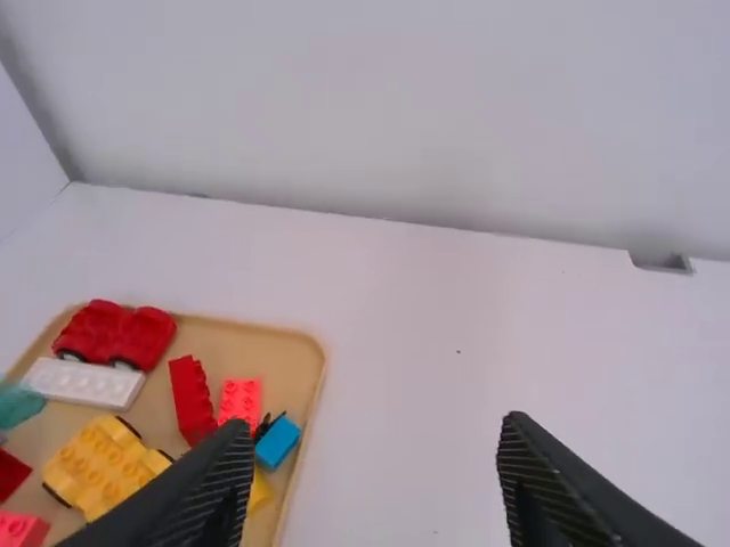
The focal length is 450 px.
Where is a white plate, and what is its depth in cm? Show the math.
Pixel: (86, 384)
Edges: (25, 373), (138, 392)
Size in the image = √((138 − 25)² + (392 − 373)²) = 115 px
Actual size ≈ 9.9 cm
Distance = focal length × actual size ÷ size in the image = 450 × 9.9 ÷ 115 = 38.7 cm
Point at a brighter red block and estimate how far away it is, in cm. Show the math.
Pixel: (241, 401)
Edges: (220, 402), (260, 405)
Size in the image = √((260 − 220)² + (405 − 402)²) = 40 px
Actual size ≈ 3.4 cm
Distance = focal length × actual size ÷ size in the image = 450 × 3.4 ÷ 40 = 38.2 cm
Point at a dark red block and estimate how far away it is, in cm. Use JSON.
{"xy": [192, 399], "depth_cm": 34.1}
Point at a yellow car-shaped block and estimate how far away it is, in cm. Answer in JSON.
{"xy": [104, 465], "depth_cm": 30.8}
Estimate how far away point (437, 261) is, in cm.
50.4
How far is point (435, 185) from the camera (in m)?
0.534
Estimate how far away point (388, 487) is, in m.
0.335
